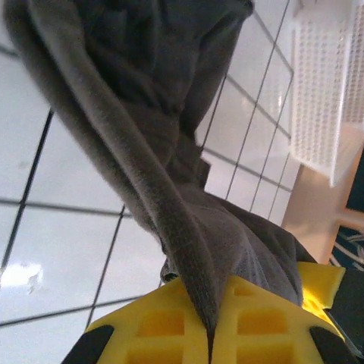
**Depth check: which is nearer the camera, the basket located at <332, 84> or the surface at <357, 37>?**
basket located at <332, 84>

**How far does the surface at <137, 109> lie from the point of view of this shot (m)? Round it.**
0.26

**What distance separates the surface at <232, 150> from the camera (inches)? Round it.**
18

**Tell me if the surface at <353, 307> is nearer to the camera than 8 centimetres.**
No.

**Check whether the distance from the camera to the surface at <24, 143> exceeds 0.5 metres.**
No.

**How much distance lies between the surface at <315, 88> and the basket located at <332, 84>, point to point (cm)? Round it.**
3

